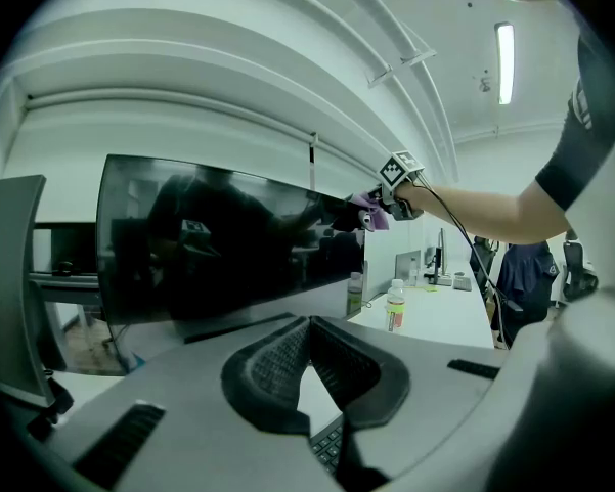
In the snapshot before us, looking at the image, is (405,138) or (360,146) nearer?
(360,146)

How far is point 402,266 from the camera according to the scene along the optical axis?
1.05 m

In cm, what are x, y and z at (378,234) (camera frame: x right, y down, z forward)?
(67.1, -10.5, 138.9)

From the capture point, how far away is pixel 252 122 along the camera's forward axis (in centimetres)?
66.5

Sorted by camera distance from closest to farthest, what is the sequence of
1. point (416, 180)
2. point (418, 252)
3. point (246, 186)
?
1. point (246, 186)
2. point (416, 180)
3. point (418, 252)

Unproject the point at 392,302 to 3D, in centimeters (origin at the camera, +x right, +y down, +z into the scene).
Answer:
(31.0, 20.9, 50.8)

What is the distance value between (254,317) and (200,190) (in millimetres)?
242

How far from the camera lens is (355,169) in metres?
1.20

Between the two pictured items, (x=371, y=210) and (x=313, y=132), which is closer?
(x=371, y=210)

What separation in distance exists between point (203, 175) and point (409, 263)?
1345mm

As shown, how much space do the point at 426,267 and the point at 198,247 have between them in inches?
85.52

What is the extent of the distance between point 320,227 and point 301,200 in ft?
0.27

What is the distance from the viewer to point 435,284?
1.05m

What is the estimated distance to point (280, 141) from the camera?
0.78m

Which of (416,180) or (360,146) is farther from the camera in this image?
(360,146)

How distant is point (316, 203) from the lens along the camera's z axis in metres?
0.36

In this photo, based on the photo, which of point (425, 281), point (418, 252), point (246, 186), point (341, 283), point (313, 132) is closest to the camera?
point (246, 186)

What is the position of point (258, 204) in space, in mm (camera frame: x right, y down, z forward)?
(-91, -77, 273)

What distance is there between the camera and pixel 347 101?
759 millimetres

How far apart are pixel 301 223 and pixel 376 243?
3.961 ft

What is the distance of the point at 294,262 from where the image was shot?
0.33 m

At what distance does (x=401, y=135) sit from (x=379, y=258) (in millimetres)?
1234

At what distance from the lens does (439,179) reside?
1933mm
